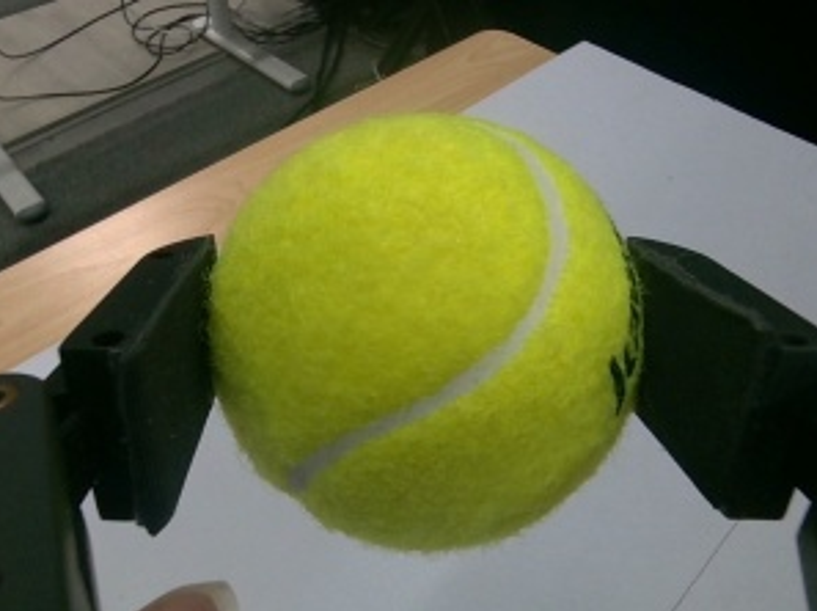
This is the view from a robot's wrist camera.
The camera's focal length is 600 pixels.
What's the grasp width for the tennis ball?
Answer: roughly 6.8 cm
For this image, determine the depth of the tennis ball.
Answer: roughly 7.9 cm
